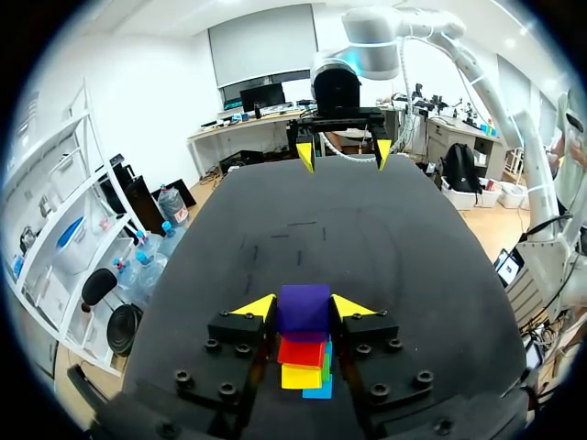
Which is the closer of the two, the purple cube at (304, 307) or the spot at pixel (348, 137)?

The purple cube at (304, 307).

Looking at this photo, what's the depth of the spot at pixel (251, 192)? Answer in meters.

About 0.539 meters.

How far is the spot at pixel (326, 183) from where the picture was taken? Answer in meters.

About 0.521 meters.

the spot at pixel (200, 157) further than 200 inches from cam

No.

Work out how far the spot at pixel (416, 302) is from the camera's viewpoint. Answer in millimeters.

About 231 millimeters.

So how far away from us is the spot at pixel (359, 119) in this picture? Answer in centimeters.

About 25.4 centimeters.

